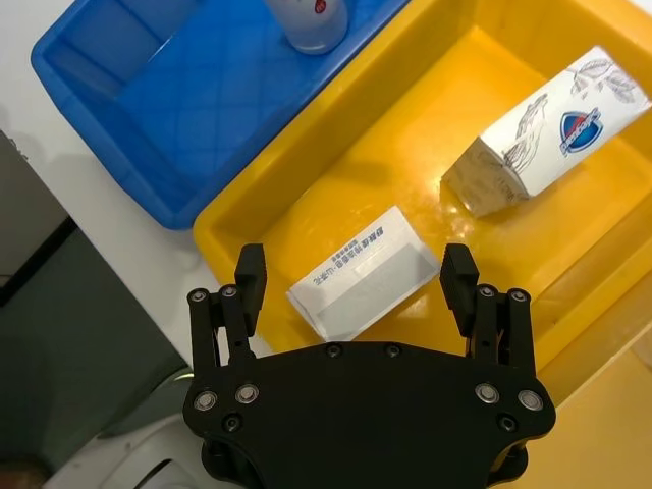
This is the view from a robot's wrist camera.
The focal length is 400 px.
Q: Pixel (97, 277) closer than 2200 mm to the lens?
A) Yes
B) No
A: A
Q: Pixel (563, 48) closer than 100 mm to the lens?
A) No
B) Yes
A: A
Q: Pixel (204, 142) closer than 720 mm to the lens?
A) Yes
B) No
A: A
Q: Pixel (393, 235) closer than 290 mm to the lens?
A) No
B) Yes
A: B
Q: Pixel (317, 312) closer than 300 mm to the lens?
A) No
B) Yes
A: B
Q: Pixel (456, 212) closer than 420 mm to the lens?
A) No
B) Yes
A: B
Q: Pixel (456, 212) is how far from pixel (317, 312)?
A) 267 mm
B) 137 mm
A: B
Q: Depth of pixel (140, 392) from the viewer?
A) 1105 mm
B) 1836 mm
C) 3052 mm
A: A
